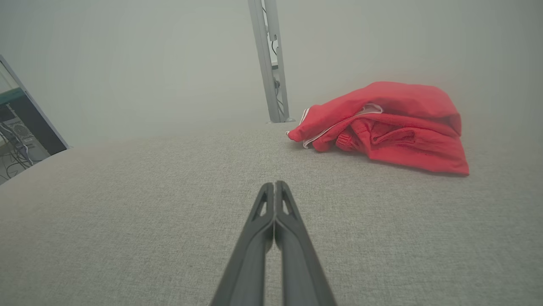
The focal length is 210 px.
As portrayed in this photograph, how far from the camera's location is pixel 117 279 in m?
0.189

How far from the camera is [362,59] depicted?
62.7 cm

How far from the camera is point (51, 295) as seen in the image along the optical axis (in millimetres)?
187

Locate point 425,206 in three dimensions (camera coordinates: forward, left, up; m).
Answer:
(0.199, -0.149, -0.053)

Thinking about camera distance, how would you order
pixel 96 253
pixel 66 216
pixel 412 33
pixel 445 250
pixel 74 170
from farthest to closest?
pixel 412 33, pixel 74 170, pixel 66 216, pixel 96 253, pixel 445 250

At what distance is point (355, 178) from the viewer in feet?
0.796

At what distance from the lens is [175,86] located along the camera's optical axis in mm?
731

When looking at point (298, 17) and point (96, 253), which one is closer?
point (96, 253)

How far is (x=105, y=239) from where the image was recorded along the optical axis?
0.750ft

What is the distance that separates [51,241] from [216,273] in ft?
0.753

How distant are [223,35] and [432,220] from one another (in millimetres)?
665

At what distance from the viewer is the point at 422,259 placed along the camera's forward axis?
0.527 ft

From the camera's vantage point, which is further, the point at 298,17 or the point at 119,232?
the point at 298,17

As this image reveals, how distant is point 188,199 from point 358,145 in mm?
227

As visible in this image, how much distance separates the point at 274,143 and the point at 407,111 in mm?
186

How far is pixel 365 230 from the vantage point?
18.8cm

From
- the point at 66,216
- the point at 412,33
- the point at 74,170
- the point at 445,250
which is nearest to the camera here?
the point at 445,250

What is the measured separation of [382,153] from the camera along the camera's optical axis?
259 mm

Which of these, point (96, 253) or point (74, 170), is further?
point (74, 170)

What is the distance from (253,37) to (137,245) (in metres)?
0.602

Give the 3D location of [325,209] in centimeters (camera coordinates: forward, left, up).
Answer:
(21.3, -5.5, -5.9)

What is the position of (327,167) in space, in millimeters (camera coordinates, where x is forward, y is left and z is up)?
(267, -71, -20)

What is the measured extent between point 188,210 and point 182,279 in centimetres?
7.8
